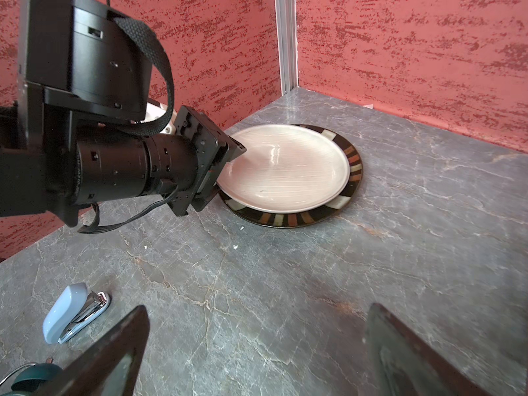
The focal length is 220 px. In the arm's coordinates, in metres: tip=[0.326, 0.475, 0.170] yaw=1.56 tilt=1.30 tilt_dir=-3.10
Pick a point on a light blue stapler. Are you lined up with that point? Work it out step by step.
Light blue stapler: pixel (78, 306)
Going straight down, the gripper lands at: (284, 386)
Error right in the picture ≈ -0.215 m
Error up in the picture ≈ 0.067 m
Picture right, in the arm's axes = (cos(yaw), sin(yaw)) = (cos(1.56), sin(1.56)) = (0.011, 1.000)
Picture up, in the arm's axes = (-sin(yaw), cos(yaw)) = (-1.000, 0.011)
Move = error right · picture right + error up · picture up = -0.215 · (0.011, 1.000) + 0.067 · (-1.000, 0.011) = (-0.069, -0.214) m
Target = tip + move = (0.326, 0.475) + (-0.069, -0.214) = (0.257, 0.261) m
Distance to move = √((-0.069)² + (-0.214)²) = 0.225 m
Lined up (within 0.02 m)? 0.225 ≥ 0.02, so no
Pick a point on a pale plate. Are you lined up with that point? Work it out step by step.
Pale plate: pixel (291, 171)
Going straight down, the gripper lands at: (284, 386)
Error right in the picture ≈ 0.041 m
Error up in the picture ≈ 0.246 m
Picture right, in the arm's axes = (cos(yaw), sin(yaw)) = (cos(1.56), sin(1.56)) = (0.011, 1.000)
Picture up, in the arm's axes = (-sin(yaw), cos(yaw)) = (-1.000, 0.011)
Move = error right · picture right + error up · picture up = 0.041 · (0.011, 1.000) + 0.246 · (-1.000, 0.011) = (-0.246, 0.044) m
Target = tip + move = (0.326, 0.475) + (-0.246, 0.044) = (0.080, 0.519) m
Distance to move = √((-0.246)² + 0.044²) = 0.250 m
Lined up (within 0.02 m)? 0.250 ≥ 0.02, so no
